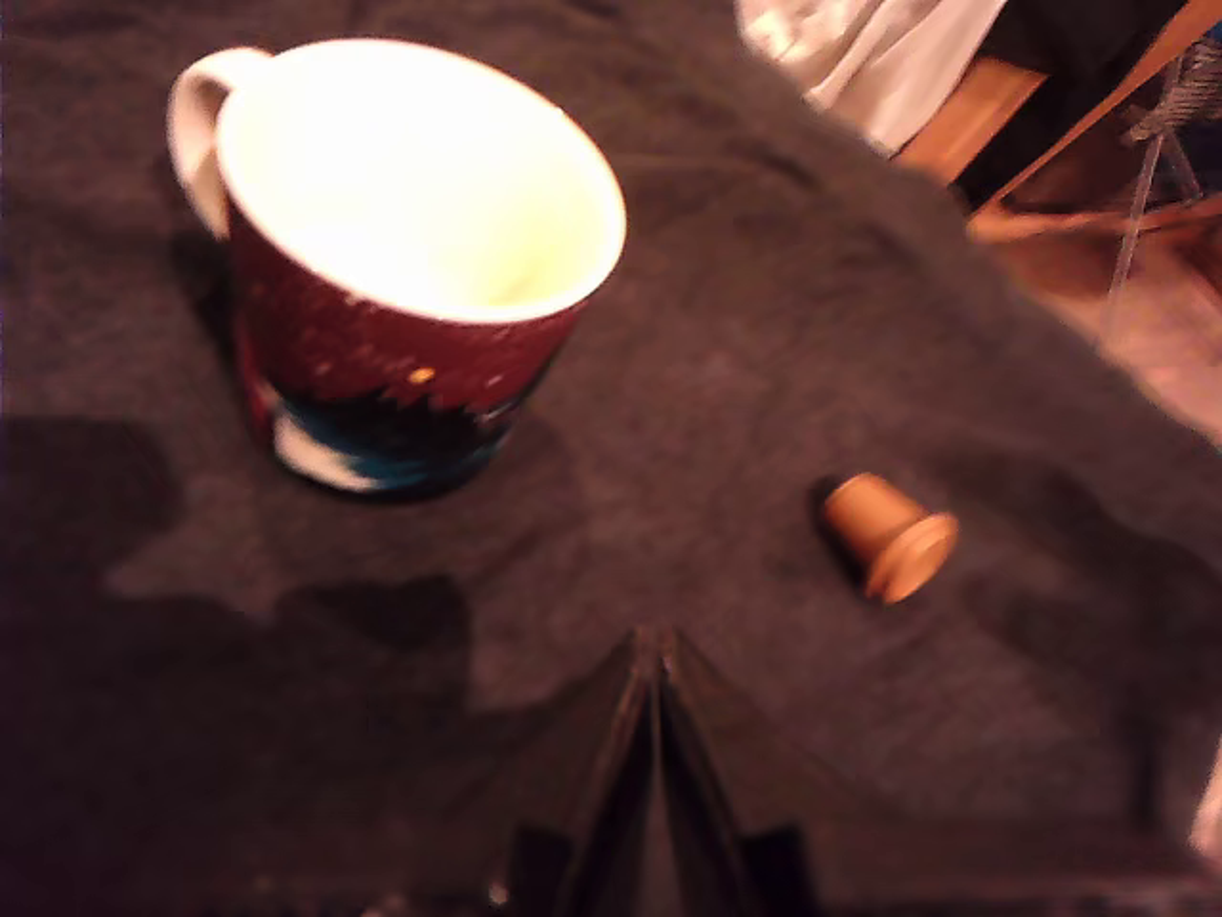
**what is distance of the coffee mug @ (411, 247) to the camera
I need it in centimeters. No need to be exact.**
About 22 centimeters from the camera.

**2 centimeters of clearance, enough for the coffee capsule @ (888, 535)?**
Nope.

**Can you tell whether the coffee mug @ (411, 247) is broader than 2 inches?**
Yep.

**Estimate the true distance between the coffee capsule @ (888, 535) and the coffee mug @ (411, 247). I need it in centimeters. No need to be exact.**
approx 15 centimeters

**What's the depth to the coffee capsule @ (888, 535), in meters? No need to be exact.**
It's 0.25 meters away.

